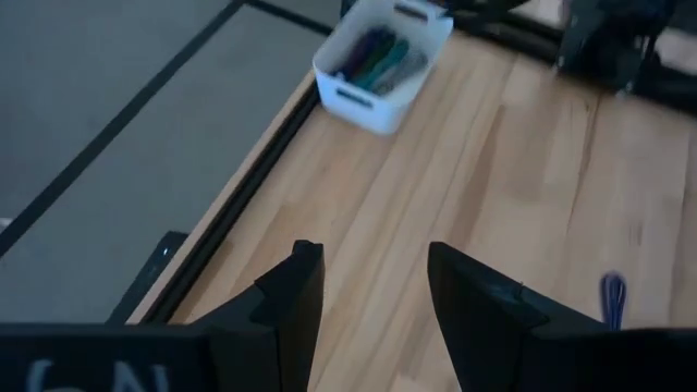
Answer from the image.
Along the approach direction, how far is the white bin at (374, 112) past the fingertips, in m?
0.377 m
